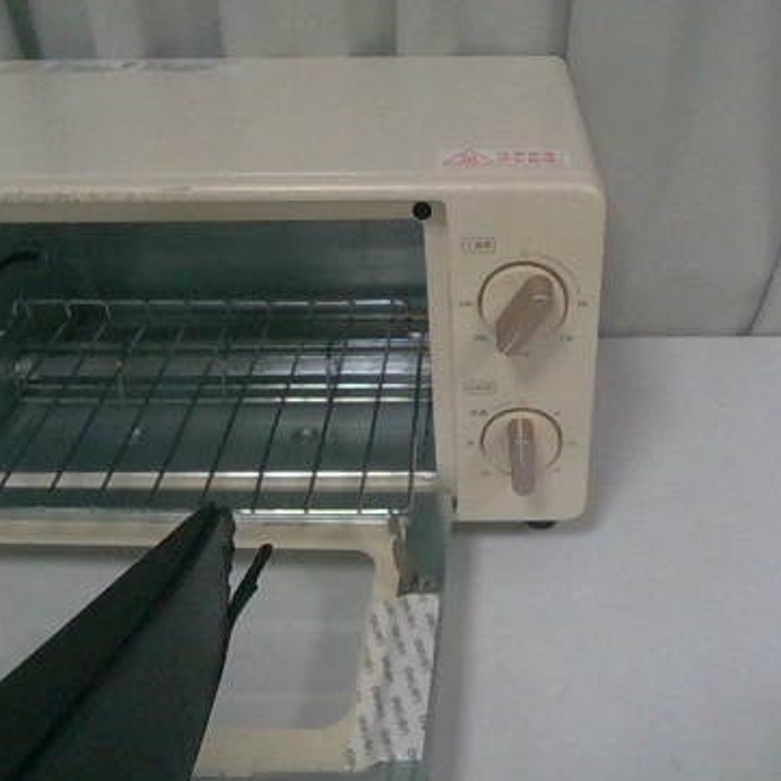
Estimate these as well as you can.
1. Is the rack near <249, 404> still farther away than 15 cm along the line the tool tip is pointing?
Yes
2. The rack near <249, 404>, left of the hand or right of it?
Left
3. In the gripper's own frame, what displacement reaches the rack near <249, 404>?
Left by 13.9 cm, down by 21.8 cm and forward by 32.1 cm
